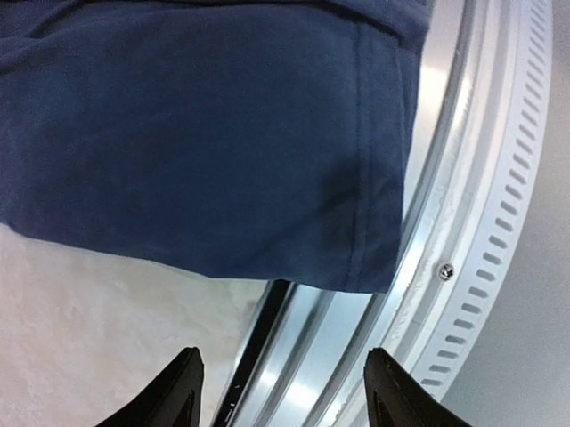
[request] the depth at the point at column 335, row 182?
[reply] 0.137 m
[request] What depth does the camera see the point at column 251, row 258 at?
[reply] 0.136 m
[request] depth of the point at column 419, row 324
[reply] 0.154 m
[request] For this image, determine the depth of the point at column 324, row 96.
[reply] 0.138 m
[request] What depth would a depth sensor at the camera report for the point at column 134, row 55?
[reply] 0.131 m
